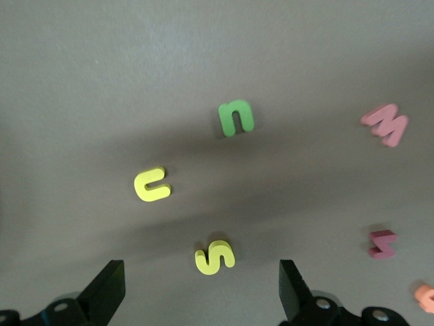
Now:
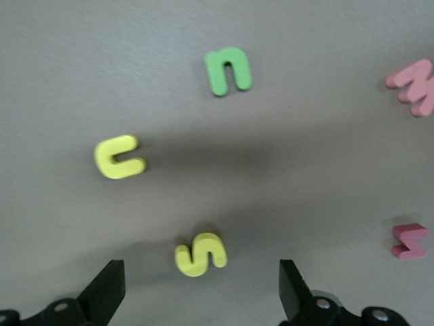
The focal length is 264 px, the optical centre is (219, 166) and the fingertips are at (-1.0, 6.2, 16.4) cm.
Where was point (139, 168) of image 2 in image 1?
[167, 193]
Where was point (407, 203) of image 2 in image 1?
[381, 214]
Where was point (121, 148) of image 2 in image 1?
[153, 178]
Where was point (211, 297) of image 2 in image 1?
[223, 290]
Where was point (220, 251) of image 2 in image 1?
[230, 255]
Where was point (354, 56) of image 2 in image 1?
[335, 101]
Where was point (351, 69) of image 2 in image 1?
[333, 111]
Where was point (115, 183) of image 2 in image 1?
[147, 203]
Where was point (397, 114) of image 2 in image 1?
[370, 145]
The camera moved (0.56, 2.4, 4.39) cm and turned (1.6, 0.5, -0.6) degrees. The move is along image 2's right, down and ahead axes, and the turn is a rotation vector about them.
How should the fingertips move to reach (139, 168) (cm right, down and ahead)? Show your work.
Same point in image 1: (167, 193)
Lens distortion: small
Without the rotation = (167, 193) rotated by (-1.6, -0.5, 0.6) degrees = (164, 200)
Parallax in y = 200 - 168 = 32 px
Pixels from centre = 200 - 166 = 34 px
Depth = (focal length · move down - pixels from centre · move ahead) / parallax = (264 · 2.4 - 34 · 4.39) / 32 = (633.6 - 149.26) / 32 = 484.34 / 32 = 15.1 cm
Right of the camera = (x - centre x) · depth / focal length = (139 - 219) · 15.1 / 264 = -4.6 cm
Down from the camera = (y - centre y) · depth / focal length = (168 - 166) · 15.1 / 264 = 0.1 cm
From the fingertips = (right, down, depth) - fingertips = (-4.6, 0.1, 15.1) - (-1.0, 6.2, 16.4) = (-3.6, -6.1, -1.3) cm
Is that point where the fingertips would close? no
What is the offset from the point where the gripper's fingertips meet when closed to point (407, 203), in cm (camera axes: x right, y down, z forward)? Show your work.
Same point in image 1: (381, 214)
Lens distortion: small
Without the rotation = (381, 214) rotated by (-1.6, -0.5, 0.6) degrees = (378, 223)
Parallax in x = 378 - 407 = -29 px
Pixels from centre = 378 - 219 = 159 px
Depth = (focal length · move right - pixels from centre · move ahead) / parallax = (264 · 0.56 - 159 · 4.39) / (-29) = (147.84 - 698.01) / (-29) = -550.17 / (-29) = 19.0 cm
Right of the camera ≈ 13.8 cm
Down from the camera ≈ 2.7 cm
From the fingertips = (right, down, depth) - fingertips = (13.8, 2.7, 19.0) - (-1.0, 6.2, 16.4) = (14.8, -3.5, 2.6) cm
Is that point where the fingertips would close? no
